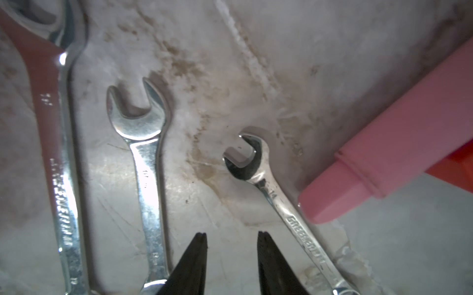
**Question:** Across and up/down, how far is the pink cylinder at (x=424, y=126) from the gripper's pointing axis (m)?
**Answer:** 0.088m right, then 0.061m up.

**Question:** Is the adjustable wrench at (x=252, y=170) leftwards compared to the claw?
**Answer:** No.

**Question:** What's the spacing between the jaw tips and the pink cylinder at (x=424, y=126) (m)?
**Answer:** 0.108m.

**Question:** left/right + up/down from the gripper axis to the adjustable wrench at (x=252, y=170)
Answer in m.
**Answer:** 0.012m right, then 0.025m up.

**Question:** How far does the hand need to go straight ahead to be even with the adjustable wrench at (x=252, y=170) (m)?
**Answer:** 0.030m.

